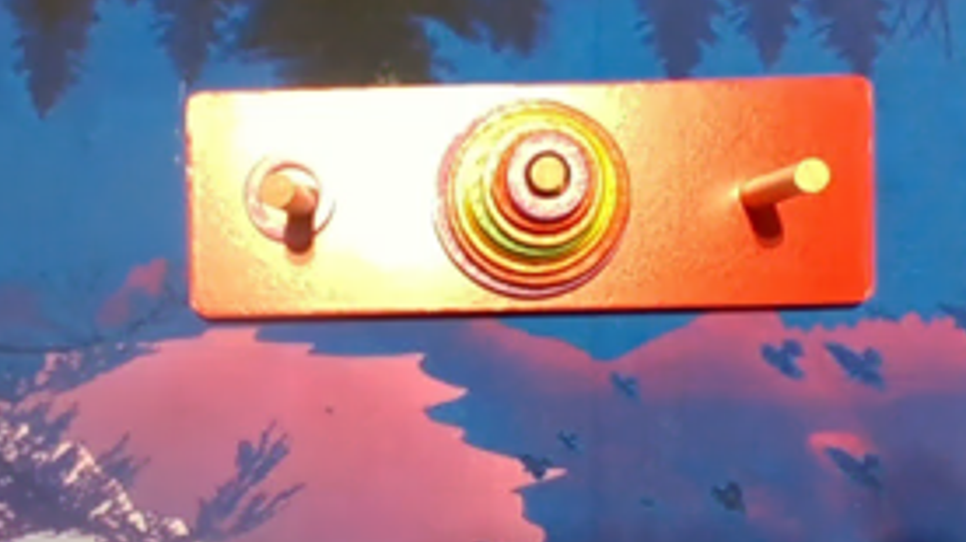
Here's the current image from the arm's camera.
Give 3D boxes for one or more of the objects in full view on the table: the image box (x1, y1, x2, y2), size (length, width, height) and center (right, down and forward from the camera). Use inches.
- red rectangular block: [186, 77, 875, 322], [7.0, 2.3, 2.7], [0.5, -0.8, 15.4] in

